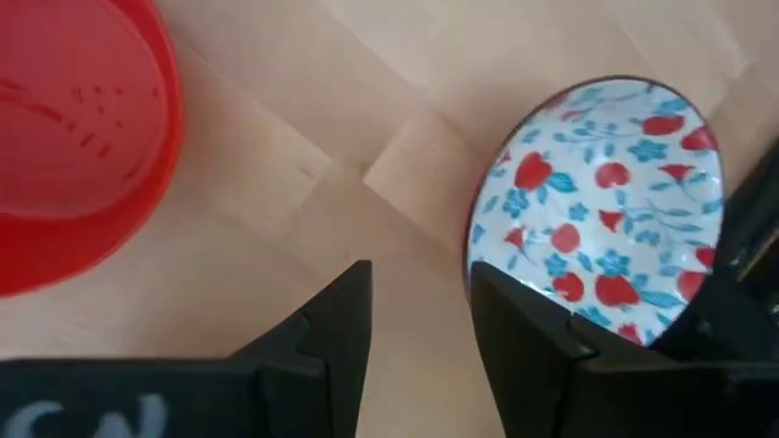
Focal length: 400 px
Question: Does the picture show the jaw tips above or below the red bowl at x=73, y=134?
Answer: Below

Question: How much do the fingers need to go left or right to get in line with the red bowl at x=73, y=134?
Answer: Left 13.0 centimetres

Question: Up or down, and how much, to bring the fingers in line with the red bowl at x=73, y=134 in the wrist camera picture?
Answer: Up 3.4 centimetres

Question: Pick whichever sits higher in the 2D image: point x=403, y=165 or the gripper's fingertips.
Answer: Point x=403, y=165

